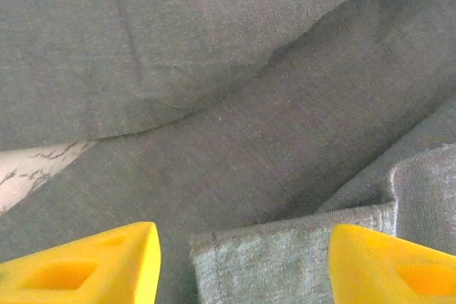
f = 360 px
Q1. can u tell if the cloth seen at [108, 26] is left or right of gripper
A1. Left

Q2. How far does the arm still need to advance before the fingertips are even with the cloth seen at [108, 26]? Use centimeters. Round it.
A2. 6 centimeters

